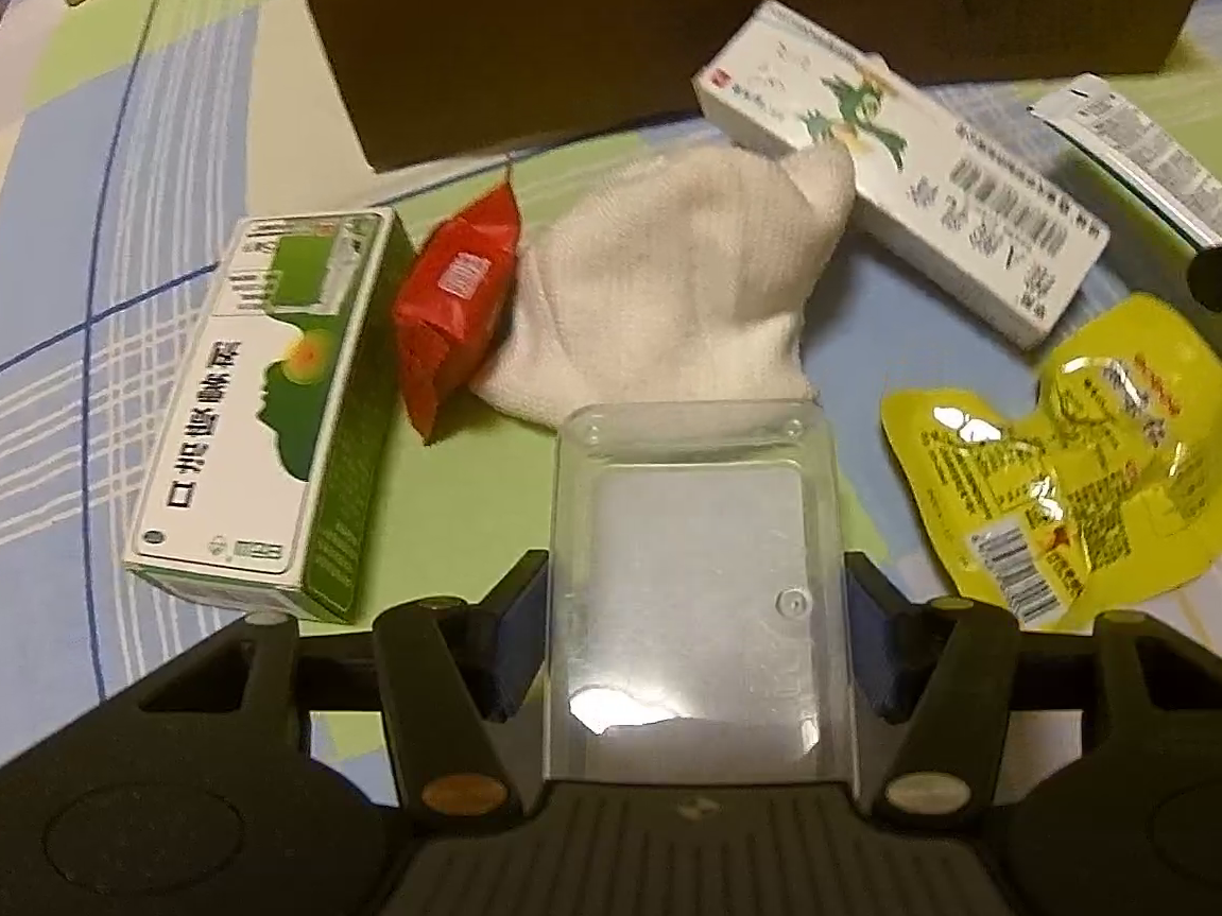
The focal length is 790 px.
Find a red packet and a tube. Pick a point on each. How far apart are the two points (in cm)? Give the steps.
Red packet: at (454, 297), depth ~ 18.6 cm
Tube: at (1155, 170), depth ~ 19.9 cm
Gap across the image ~ 19.7 cm
Depth gap = 19.9 - 18.6 = 1.3 cm
Distance = sqrt(gap across the image**2 + depth gap**2) = sqrt(19.7**2 + 1.3**2) = 19.7 cm
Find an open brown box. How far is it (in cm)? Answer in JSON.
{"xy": [720, 0], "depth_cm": 23.0}
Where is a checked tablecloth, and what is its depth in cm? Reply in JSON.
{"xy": [136, 127], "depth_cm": 27.5}
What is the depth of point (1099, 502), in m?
0.184
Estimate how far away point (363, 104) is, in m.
0.229
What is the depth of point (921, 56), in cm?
26.8
